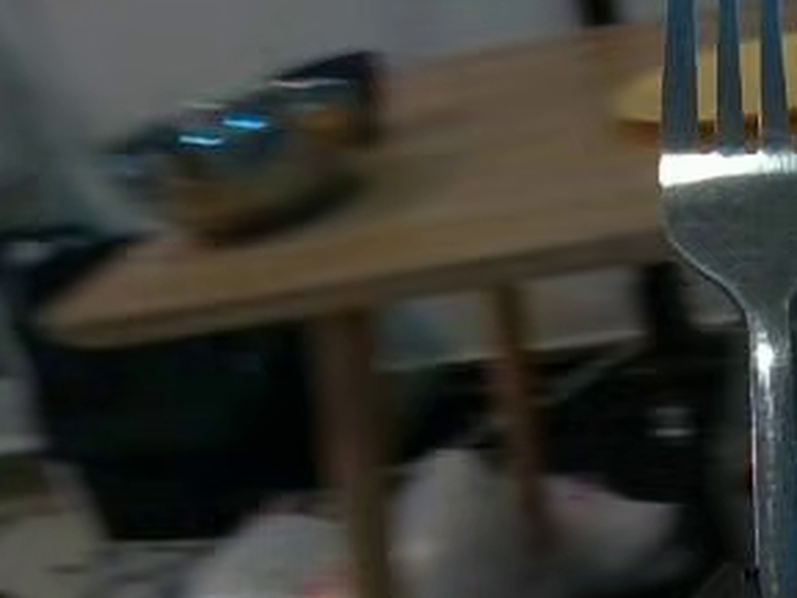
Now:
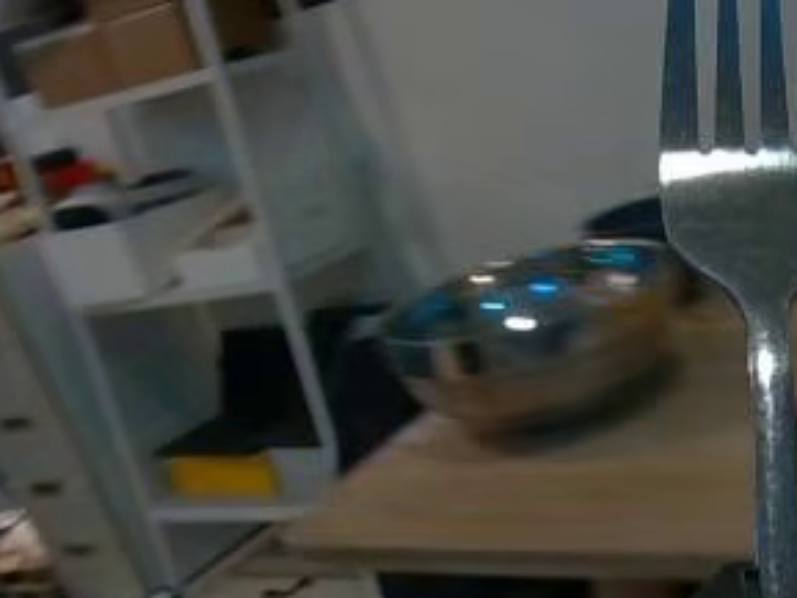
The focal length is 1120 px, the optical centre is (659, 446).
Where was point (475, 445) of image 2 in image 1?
[203, 245]
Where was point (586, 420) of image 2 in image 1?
[296, 220]
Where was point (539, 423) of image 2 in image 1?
[256, 225]
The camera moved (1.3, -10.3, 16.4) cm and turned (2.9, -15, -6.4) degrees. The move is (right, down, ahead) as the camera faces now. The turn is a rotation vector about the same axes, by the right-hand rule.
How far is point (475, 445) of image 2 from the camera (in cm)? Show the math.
Match in image 1: (203, 245)
Lens distortion: small
Corrected for the turn = (203, 245) rotated by (-2.9, 15, 6.4) degrees = (540, 284)
Disparity in y = 284 - 445 = -161 px
Pixels from centre = 284 - 446 = -162 px
Depth = (focal length · move down - pixels from centre · move ahead) / disparity = (1120 · (-10.3) - (-162) · 16.4) / (-161) = (-11536 - (-2656.8)) / (-161) = -8879.2 / (-161) = 55.2 cm
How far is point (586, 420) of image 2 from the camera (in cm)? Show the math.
Match in image 1: (296, 220)
Lens distortion: small
Corrected for the turn = (296, 220) rotated by (-2.9, 15, 6.4) degrees = (625, 266)
Disparity in y = 266 - 420 = -154 px
Pixels from centre = 266 - 446 = -180 px
Depth = (focal length · move down - pixels from centre · move ahead) / disparity = (1120 · (-10.3) - (-180) · 16.4) / (-154) = (-11536 - (-2952)) / (-154) = -8584 / (-154) = 55.7 cm
